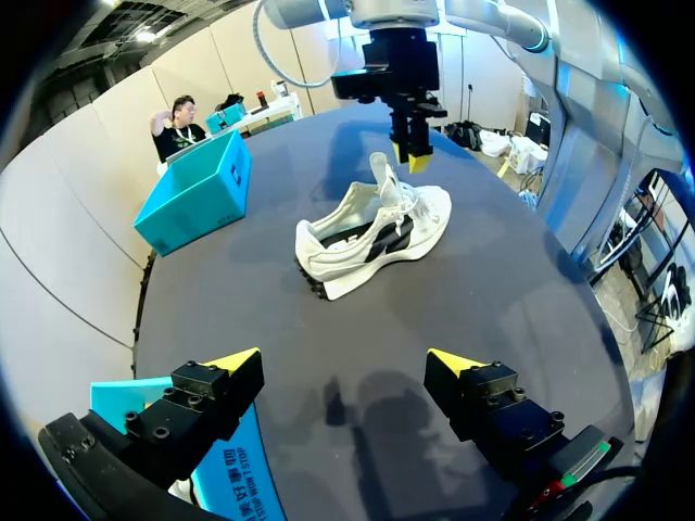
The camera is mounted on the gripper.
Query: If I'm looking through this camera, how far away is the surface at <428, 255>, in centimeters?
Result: 36.9 cm.
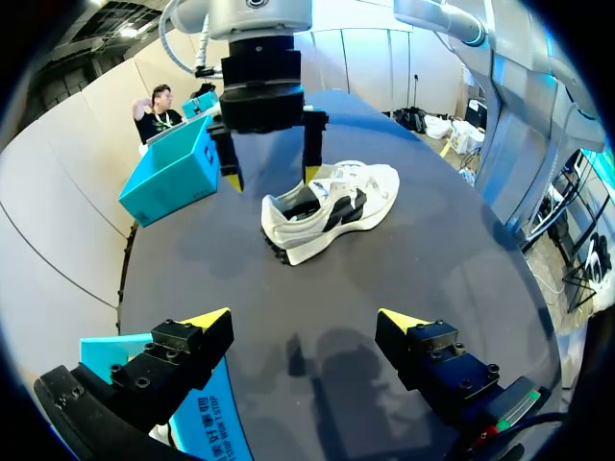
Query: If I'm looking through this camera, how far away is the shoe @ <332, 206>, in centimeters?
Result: 30.3 cm.
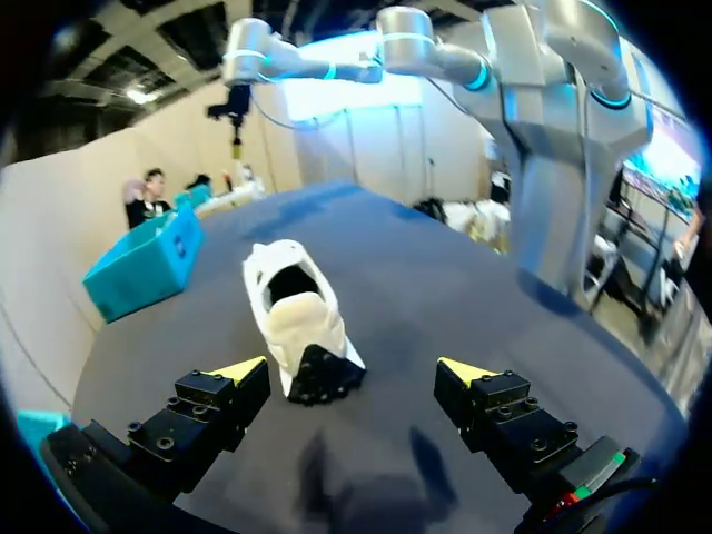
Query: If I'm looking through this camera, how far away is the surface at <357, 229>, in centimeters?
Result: 57.7 cm.
